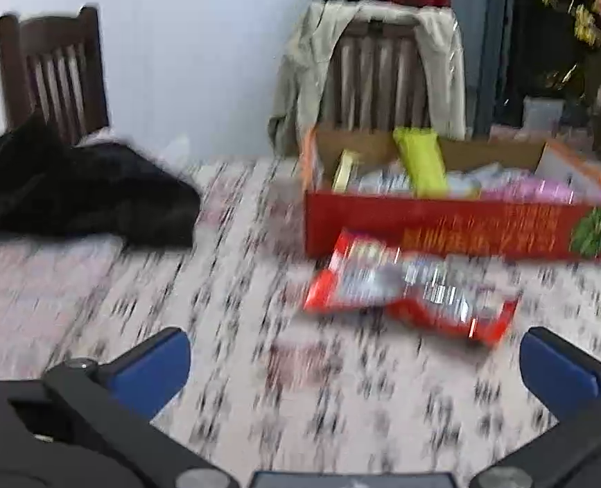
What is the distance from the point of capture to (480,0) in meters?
1.983

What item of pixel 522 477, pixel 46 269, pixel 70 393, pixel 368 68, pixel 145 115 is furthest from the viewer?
pixel 145 115

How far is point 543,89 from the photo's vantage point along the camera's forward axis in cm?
345.4

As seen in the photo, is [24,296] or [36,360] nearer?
[36,360]

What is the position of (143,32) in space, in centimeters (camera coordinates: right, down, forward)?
(-56.2, -71.7, 164.1)

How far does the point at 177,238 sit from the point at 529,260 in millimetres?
330

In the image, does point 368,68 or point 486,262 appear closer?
point 486,262

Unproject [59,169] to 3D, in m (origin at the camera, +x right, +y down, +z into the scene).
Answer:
(-0.242, -0.069, 0.474)

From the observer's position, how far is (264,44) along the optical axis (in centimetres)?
180.5

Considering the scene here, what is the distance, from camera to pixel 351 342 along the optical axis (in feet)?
1.164

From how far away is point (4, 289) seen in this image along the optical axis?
1.226 ft

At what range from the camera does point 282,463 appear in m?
0.258

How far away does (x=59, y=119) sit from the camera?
3.149 feet

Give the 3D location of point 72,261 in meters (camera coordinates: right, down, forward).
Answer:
(-0.196, 0.018, 0.415)

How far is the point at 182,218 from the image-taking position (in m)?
0.484

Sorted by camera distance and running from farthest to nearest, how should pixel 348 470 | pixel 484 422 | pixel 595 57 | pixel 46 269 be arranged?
pixel 595 57 > pixel 46 269 > pixel 484 422 > pixel 348 470

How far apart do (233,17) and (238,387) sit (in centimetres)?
170.2

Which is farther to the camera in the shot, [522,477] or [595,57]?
[595,57]

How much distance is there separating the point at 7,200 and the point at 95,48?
0.787 metres

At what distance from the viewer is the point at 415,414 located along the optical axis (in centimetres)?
29.0

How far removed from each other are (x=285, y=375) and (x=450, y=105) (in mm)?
1190

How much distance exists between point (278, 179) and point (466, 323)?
1.195 feet

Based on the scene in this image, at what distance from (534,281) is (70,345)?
0.383 meters
